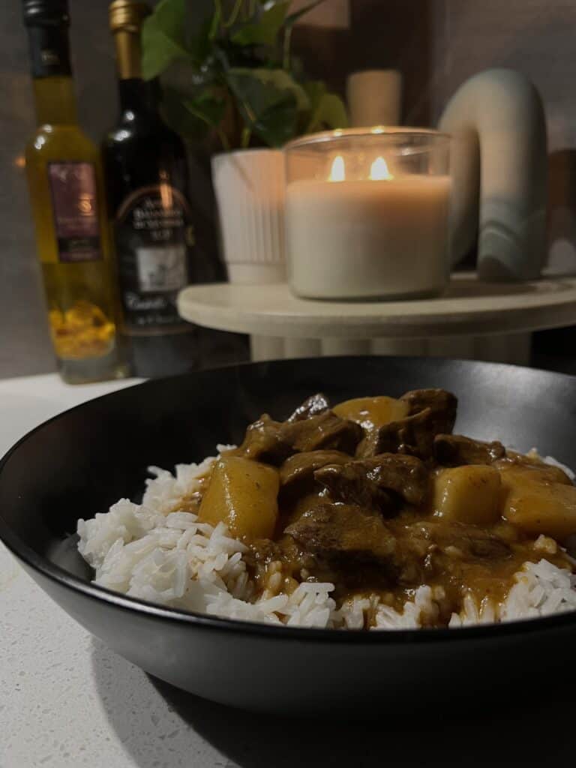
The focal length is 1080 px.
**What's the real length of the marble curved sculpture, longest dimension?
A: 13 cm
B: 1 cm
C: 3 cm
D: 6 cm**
A

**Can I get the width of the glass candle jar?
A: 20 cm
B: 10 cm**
B

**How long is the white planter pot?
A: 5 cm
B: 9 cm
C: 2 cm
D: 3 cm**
B

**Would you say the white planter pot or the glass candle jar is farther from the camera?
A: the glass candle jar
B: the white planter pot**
B

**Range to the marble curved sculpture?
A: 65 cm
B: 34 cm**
A

